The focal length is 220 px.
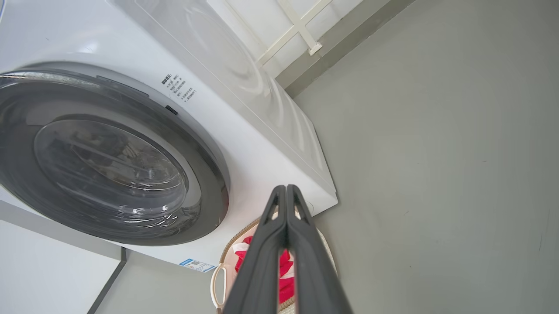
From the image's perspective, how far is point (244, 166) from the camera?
459 mm

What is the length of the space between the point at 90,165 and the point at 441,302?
28.32 inches

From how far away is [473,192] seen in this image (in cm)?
36.5

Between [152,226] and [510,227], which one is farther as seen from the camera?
[152,226]

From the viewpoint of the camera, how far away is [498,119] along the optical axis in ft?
1.287

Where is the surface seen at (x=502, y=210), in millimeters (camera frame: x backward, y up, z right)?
(-322, -86, 353)

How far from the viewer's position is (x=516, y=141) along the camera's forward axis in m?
0.353

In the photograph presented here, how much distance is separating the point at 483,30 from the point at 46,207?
3.765 feet

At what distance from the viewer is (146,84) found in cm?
33.5

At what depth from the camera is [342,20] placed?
1052 millimetres

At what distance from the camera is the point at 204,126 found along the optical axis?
1.275 ft

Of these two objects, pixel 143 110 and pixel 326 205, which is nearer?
pixel 143 110

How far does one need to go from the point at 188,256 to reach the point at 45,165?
1.548 feet

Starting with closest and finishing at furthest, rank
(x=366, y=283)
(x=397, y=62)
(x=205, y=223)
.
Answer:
(x=366, y=283), (x=205, y=223), (x=397, y=62)

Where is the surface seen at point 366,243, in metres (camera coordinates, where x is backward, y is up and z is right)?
(-0.456, -0.188, 0.188)

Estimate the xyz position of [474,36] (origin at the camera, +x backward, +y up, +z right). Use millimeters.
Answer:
(-525, 309, 504)

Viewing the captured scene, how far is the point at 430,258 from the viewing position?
0.359 meters

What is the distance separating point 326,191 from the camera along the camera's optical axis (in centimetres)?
52.7

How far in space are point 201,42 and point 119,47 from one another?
152 millimetres

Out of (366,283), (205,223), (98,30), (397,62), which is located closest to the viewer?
(98,30)

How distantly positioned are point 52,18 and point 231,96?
0.264 meters

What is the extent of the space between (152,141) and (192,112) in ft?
0.300

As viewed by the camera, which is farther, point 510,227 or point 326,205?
point 326,205
